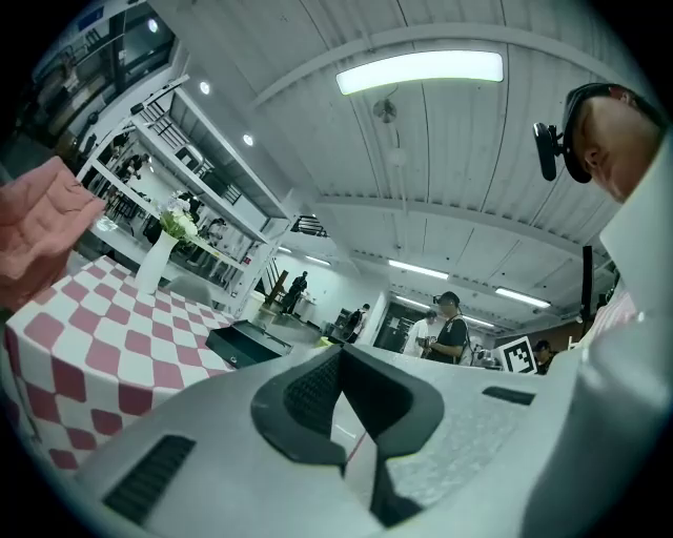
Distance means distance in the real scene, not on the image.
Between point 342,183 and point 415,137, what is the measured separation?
139.4 cm

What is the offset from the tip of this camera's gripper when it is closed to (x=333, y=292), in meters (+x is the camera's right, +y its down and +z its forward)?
(-0.173, 0.799, 5.170)

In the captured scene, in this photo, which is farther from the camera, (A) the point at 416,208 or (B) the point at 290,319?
(B) the point at 290,319

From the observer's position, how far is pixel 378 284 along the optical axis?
16.062 ft

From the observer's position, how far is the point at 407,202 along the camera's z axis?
6.952ft

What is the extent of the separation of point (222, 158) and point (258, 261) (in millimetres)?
1336

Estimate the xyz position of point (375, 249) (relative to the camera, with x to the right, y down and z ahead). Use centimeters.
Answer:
(94.8, -45.7, 396.5)

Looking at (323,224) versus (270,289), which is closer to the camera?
(323,224)

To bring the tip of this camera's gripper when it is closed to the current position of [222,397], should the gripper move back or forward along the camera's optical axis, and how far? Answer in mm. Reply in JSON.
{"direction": "back", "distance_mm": 62}

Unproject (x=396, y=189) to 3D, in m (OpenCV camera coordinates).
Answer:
(0.844, -1.132, 2.092)

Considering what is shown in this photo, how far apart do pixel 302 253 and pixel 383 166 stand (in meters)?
4.89

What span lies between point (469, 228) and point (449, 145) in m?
1.31

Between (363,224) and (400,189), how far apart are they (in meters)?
1.27

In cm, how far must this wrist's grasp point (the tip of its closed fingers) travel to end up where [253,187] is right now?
207.0

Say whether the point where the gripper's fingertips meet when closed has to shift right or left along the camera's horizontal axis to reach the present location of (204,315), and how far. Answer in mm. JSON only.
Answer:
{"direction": "left", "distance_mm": 609}

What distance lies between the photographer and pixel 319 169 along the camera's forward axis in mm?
2394

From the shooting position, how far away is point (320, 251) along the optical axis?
5.68 metres

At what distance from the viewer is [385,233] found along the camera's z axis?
3.19 m

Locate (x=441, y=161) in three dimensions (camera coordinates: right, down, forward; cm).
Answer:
(115.4, -120.1, 140.7)

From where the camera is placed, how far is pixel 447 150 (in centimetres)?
126.4

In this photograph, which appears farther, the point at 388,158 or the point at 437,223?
the point at 437,223

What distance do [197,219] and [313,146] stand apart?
6.461 ft

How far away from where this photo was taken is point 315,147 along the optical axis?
1.99m

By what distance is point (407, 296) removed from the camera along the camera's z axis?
4967 millimetres

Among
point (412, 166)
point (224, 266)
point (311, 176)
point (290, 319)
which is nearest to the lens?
point (412, 166)

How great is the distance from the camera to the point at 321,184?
2.71 meters

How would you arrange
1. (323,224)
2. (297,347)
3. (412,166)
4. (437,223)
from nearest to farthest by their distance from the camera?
(412,166) < (437,223) < (297,347) < (323,224)
